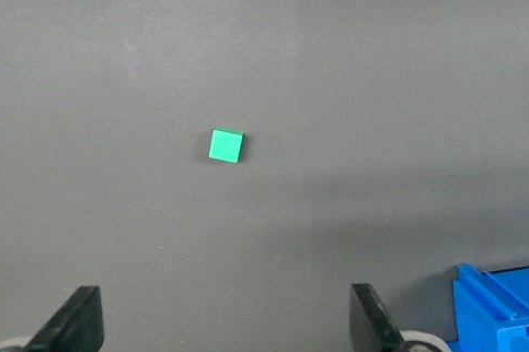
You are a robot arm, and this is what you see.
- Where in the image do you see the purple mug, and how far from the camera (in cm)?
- The camera can't see the purple mug from here.
